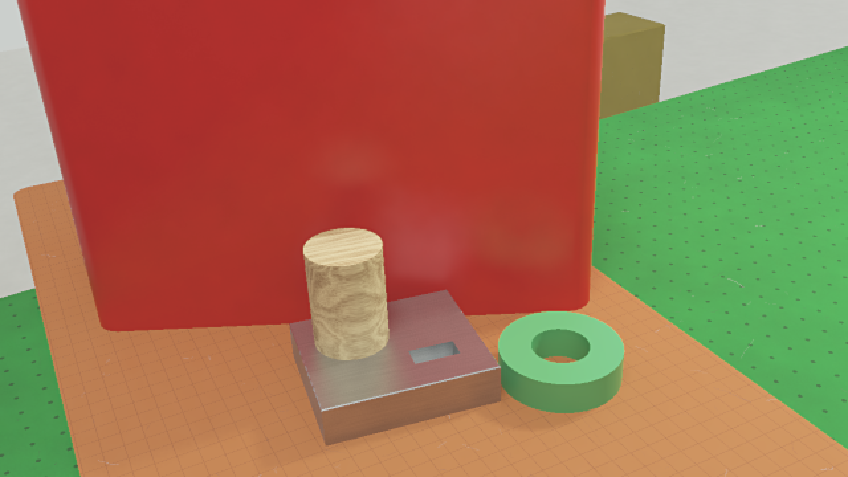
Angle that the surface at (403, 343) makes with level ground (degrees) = 0
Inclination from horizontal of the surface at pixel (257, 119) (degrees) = 90
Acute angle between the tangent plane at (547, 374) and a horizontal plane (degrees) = 0
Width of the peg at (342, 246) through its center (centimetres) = 4.1
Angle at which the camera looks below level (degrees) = 29
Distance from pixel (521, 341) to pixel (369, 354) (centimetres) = 8.4
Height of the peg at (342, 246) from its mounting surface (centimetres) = 5.8
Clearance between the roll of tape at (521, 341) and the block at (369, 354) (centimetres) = 0.5
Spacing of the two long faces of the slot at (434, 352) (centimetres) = 1.2
